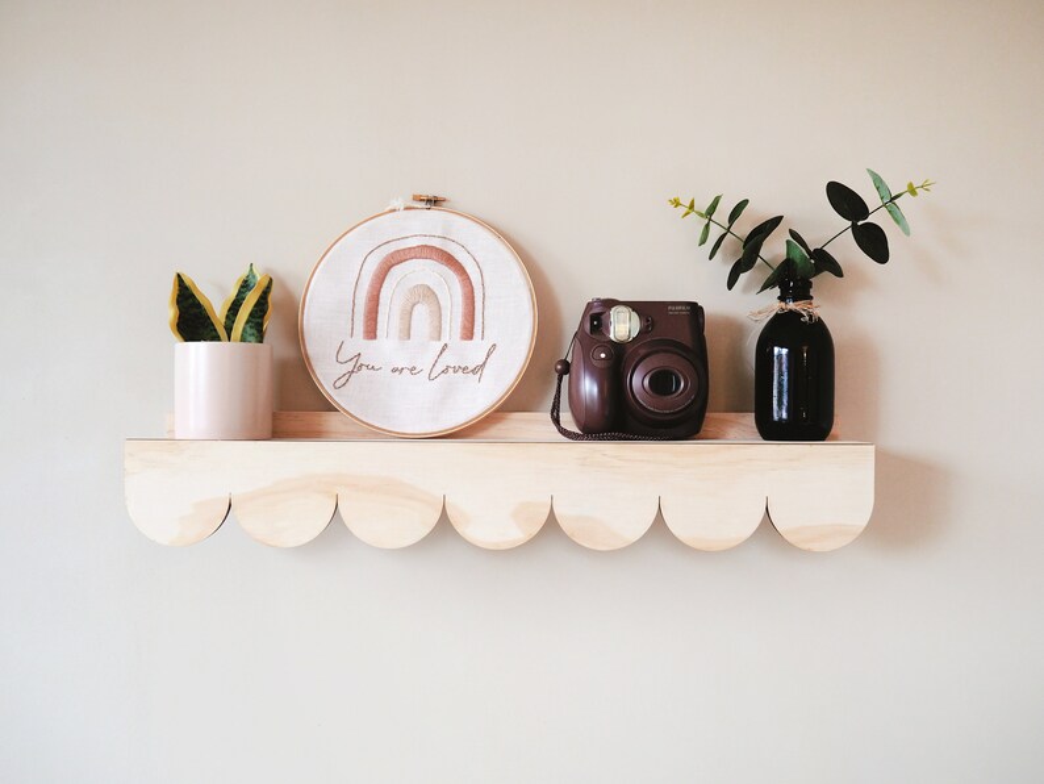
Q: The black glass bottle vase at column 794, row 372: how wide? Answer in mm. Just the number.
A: 68
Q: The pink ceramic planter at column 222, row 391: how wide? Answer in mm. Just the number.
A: 85
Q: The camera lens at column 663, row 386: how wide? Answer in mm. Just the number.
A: 63
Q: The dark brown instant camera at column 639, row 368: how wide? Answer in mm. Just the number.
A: 127
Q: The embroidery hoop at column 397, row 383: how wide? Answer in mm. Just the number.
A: 211
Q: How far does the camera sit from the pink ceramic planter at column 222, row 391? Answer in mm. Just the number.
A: 713
